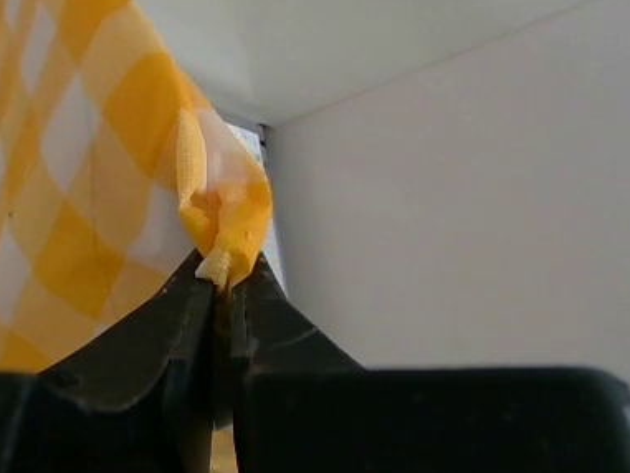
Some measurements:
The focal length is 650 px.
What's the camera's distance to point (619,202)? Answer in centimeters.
61.2 centimeters

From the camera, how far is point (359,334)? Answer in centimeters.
73.8 centimeters

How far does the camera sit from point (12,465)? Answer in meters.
0.033 meters

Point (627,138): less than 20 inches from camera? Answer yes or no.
no

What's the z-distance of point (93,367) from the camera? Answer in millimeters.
78 millimeters

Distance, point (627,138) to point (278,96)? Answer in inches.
13.7 inches

